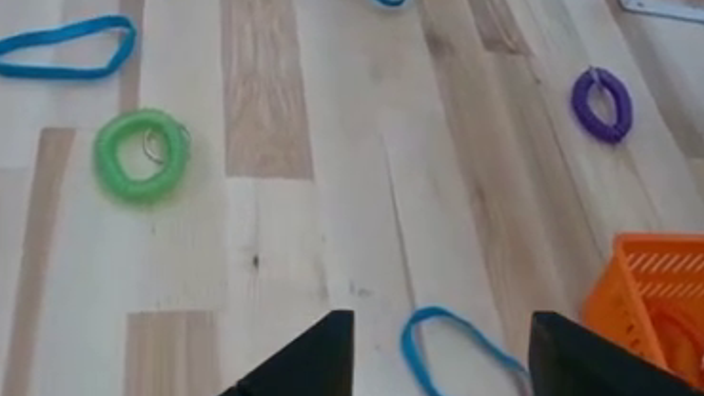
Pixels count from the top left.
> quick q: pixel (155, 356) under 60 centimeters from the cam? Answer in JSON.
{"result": true}
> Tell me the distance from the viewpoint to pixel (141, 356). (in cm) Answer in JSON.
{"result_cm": 26.0}
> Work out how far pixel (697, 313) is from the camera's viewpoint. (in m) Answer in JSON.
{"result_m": 0.339}
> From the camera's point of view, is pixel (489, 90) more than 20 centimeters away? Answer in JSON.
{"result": true}
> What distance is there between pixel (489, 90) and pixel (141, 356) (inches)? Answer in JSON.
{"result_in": 10.7}
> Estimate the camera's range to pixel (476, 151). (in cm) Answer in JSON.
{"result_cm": 37.6}
